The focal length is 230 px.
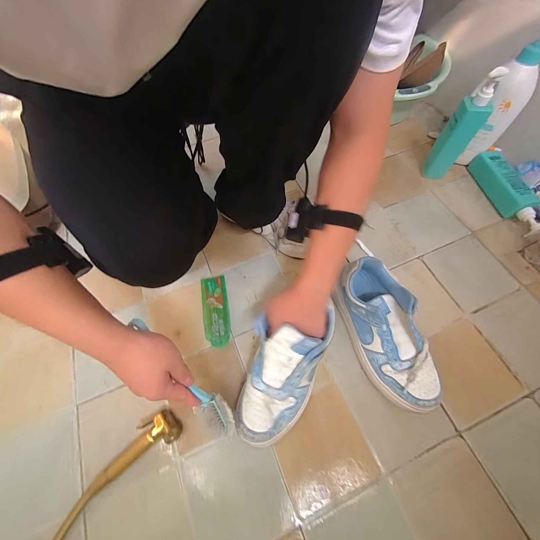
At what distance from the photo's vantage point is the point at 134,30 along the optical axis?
158 mm

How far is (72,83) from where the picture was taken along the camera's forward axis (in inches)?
8.27

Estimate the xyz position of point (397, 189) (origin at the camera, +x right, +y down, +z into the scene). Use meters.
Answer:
(0.356, -0.223, 0.653)

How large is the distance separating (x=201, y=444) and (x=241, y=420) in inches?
3.91

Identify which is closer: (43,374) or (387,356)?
(387,356)

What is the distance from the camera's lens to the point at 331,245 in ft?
1.08

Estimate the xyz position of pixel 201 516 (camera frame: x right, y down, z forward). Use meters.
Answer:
(-0.105, 0.381, 0.362)

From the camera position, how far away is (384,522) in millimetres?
393

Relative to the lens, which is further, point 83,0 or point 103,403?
point 103,403

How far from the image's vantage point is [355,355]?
456 millimetres

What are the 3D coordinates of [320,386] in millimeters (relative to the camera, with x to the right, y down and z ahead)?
(96, 218, 440)

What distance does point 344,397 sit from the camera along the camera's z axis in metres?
0.42

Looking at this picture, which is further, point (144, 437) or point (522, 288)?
point (522, 288)

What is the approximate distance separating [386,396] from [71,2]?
570 mm

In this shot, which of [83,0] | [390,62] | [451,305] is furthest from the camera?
[451,305]

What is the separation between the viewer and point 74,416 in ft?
1.39

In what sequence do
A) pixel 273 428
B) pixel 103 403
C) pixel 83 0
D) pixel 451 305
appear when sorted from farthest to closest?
pixel 451 305 > pixel 103 403 > pixel 273 428 > pixel 83 0

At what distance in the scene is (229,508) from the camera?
0.37 m

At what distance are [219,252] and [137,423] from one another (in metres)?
0.36

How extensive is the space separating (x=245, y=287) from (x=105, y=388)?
32.3 centimetres

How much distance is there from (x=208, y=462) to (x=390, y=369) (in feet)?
1.11

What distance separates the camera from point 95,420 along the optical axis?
0.42 m

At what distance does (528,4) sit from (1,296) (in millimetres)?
1115
